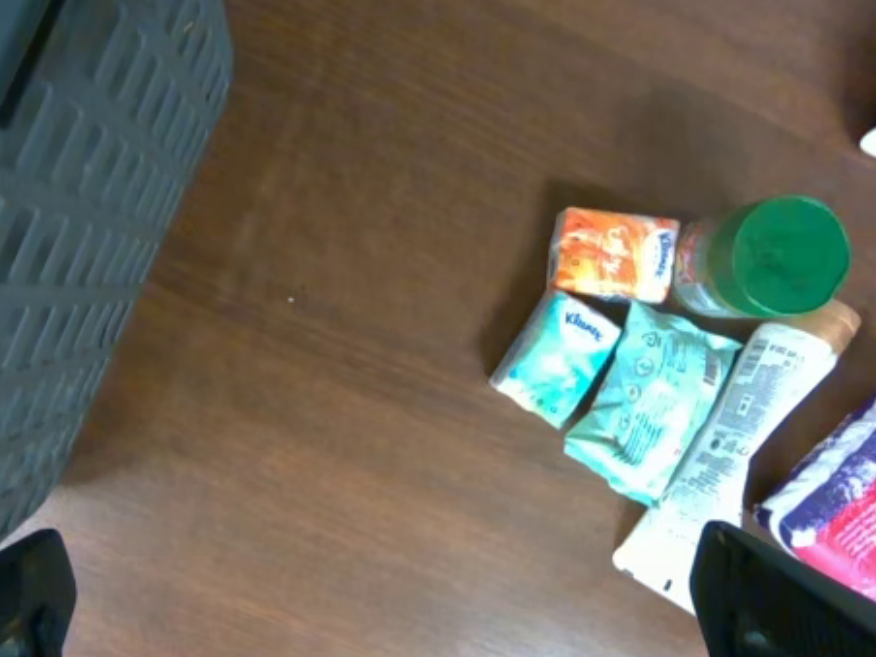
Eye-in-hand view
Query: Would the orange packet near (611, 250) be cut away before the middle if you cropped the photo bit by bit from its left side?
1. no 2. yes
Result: 1. no
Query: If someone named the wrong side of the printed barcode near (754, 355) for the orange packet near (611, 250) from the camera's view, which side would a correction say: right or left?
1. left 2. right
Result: 1. left
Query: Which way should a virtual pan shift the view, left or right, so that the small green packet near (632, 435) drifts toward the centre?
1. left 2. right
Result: 2. right
